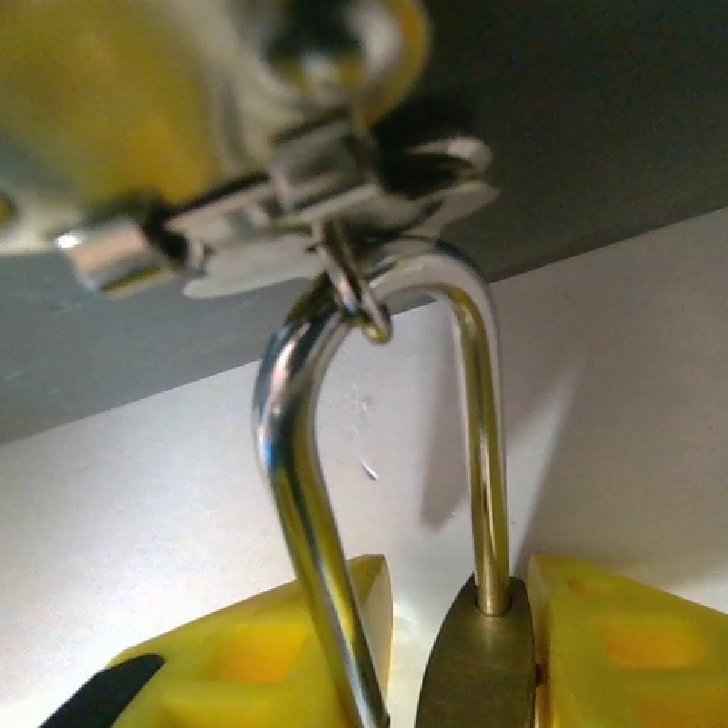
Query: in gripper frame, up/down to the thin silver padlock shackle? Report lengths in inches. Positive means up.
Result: 1.3
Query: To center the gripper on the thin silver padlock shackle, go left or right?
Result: left
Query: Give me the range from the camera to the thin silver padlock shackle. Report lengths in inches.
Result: 2.1
